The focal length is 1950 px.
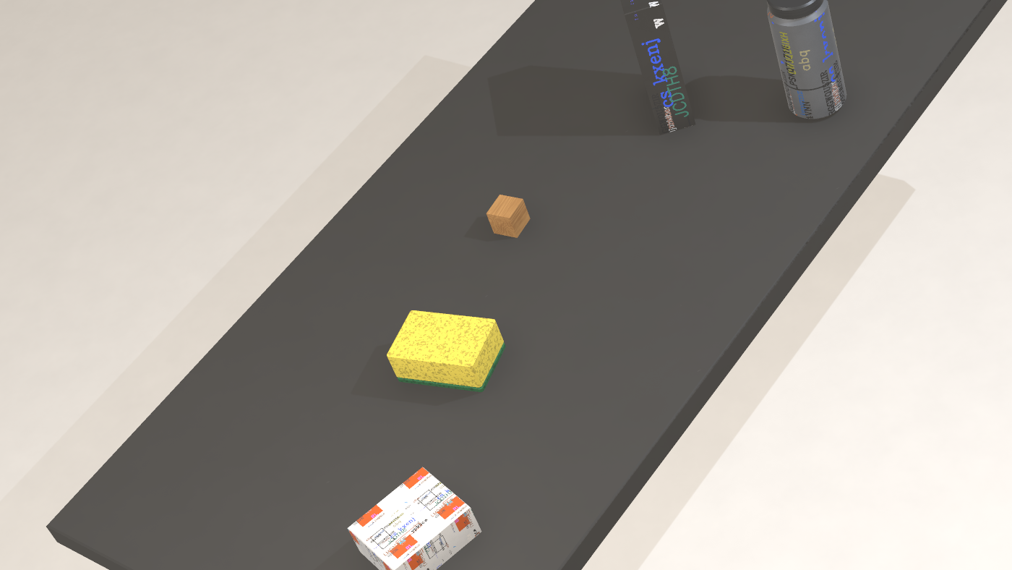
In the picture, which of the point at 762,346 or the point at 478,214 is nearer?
the point at 478,214

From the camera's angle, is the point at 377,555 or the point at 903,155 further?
the point at 903,155

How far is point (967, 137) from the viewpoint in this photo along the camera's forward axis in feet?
9.350

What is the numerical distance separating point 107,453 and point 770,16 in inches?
53.43

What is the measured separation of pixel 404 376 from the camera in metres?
1.927

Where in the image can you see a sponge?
(447,351)

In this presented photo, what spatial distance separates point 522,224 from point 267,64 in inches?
60.11

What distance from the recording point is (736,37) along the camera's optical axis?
85.41 inches

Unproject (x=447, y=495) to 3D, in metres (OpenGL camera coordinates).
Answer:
(-0.053, -0.190, -1.765)

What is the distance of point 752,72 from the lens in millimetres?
2120

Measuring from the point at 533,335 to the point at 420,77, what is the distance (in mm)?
1453

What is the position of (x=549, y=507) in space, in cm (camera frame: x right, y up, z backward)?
(4.0, -20.2, -177.3)

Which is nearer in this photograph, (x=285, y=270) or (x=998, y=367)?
(x=285, y=270)

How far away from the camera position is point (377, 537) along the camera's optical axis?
175.4 cm

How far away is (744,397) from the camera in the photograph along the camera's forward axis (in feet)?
8.593

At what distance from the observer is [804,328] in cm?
267.6

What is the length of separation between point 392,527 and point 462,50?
5.566 feet

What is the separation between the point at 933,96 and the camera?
205.2 cm
